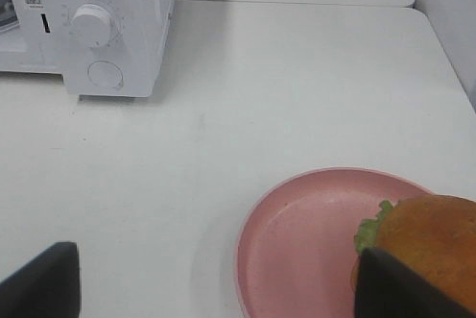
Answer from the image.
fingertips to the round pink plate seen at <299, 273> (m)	0.271
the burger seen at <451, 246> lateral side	right
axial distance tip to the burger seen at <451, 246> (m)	0.126
